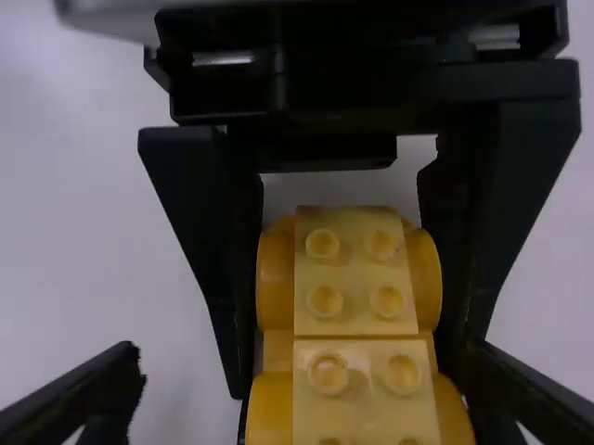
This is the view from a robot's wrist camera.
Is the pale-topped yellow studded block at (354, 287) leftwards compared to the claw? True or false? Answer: false
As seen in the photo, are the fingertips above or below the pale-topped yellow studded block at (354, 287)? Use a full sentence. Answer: In the photo, the fingertips are below the pale-topped yellow studded block at (354, 287).
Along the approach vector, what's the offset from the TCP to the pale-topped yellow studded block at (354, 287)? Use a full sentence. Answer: Along where the gripper points, the separation between its tips and the pale-topped yellow studded block at (354, 287) is 10mm.
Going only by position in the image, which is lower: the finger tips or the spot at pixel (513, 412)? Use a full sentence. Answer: The spot at pixel (513, 412) is lower in the image.
